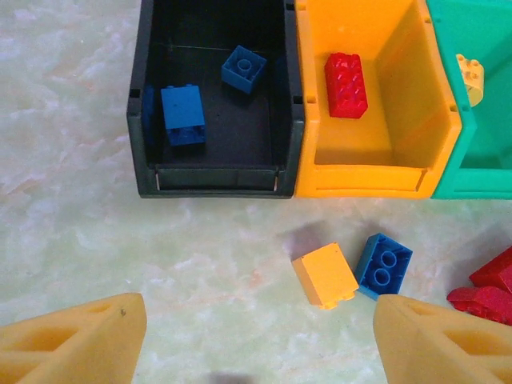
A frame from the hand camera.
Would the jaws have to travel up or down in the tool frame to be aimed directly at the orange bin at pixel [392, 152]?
Move the gripper down.
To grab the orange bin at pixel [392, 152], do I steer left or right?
Right for the orange bin at pixel [392, 152].
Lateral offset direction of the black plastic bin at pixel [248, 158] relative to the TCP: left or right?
Easy: left.
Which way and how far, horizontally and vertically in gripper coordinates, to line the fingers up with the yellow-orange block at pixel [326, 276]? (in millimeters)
Shift 49mm right and 96mm down.
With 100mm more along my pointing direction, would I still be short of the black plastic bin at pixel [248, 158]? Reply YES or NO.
YES.
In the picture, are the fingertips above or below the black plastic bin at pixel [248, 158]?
The fingertips appear below the black plastic bin at pixel [248, 158] in the picture.
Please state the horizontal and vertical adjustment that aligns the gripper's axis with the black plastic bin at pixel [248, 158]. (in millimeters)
Move 12mm left and 41mm down.
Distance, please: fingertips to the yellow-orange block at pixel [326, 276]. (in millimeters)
151mm from the fingertips.
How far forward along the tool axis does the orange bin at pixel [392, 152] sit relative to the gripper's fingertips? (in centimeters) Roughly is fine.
Approx. 22cm.
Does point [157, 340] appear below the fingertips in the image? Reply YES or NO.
YES.
